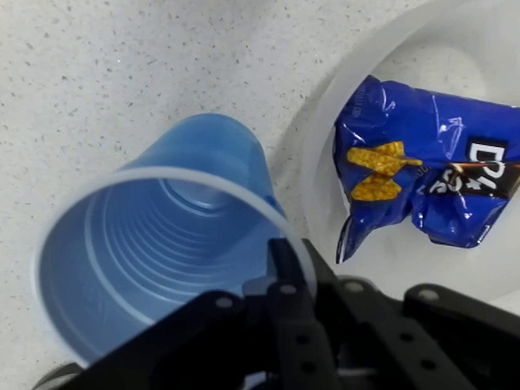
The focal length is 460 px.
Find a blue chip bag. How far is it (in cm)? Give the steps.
Position in the image: (438, 152)
Opposite edges: (335, 167), (517, 188)
Size in the image = √((517 − 335)² + (188 − 167)²) = 183 px
Actual size ≈ 11.2 cm
Depth = focal length × actual size / size in the image = 460 × 11.2 / 183 = 28.2 cm
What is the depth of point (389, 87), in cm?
27.6
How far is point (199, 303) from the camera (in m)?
0.121
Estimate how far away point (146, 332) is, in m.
0.110
